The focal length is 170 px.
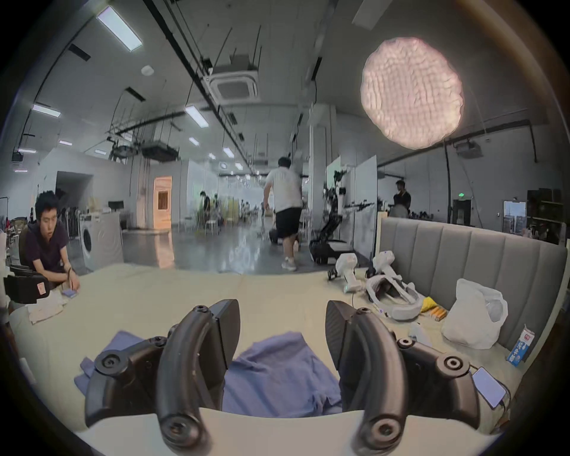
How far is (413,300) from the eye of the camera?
470 mm

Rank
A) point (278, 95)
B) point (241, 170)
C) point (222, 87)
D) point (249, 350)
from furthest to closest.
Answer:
1. point (241, 170)
2. point (278, 95)
3. point (222, 87)
4. point (249, 350)

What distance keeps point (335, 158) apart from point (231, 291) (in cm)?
602.1

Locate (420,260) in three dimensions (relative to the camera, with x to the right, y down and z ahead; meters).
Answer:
(0.660, 0.159, 0.642)

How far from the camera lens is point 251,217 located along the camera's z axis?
262.78 inches

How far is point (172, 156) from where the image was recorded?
5.583 metres

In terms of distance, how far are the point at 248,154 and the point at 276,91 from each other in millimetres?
3436

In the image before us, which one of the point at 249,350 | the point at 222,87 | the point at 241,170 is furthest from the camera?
the point at 241,170

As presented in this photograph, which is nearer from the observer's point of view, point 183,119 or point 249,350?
point 249,350

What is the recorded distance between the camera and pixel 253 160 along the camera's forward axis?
7297mm

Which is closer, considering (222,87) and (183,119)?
(222,87)

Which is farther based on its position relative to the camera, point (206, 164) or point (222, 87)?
point (206, 164)

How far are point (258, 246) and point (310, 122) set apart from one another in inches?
151.22

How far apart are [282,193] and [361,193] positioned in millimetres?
1554

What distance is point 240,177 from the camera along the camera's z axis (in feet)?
22.559

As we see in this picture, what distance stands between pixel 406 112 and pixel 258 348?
1508 millimetres

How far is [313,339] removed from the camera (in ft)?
1.453

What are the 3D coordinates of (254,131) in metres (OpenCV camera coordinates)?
(-1.327, -4.210, 6.466)

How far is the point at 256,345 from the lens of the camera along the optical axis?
0.369 m

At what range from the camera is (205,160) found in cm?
672.6

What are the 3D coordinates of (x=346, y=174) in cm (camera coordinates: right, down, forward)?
(145.7, -128.8, 372.2)

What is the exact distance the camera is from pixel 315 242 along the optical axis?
2723 mm

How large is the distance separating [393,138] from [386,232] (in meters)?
0.751
